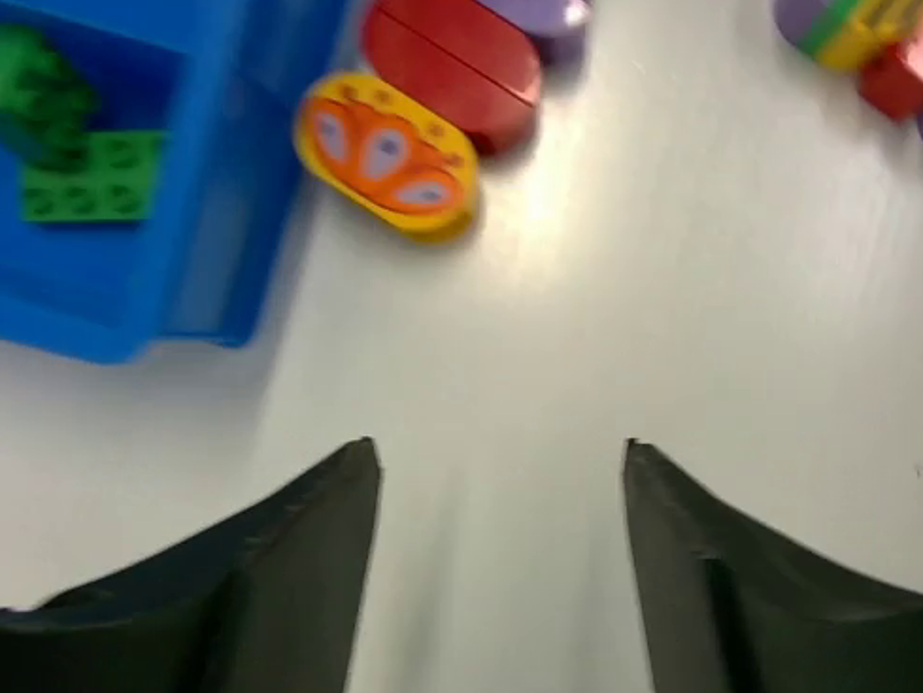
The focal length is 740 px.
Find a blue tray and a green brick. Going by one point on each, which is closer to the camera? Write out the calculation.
Blue tray: at (204, 40), depth ~ 19.2 cm
Green brick: at (112, 189), depth ~ 26.3 cm
Depths: 19.2 < 26.3
Closer: blue tray
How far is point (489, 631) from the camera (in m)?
0.275
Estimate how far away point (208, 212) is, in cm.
21.0
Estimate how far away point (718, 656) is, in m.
0.079
